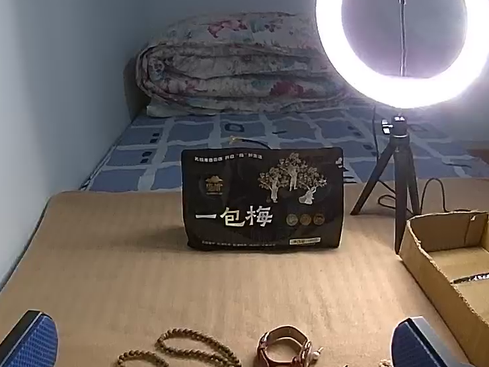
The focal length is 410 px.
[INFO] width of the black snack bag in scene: 5.7 inches
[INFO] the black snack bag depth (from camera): 23.2 inches
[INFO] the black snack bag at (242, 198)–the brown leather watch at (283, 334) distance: 8.6 inches
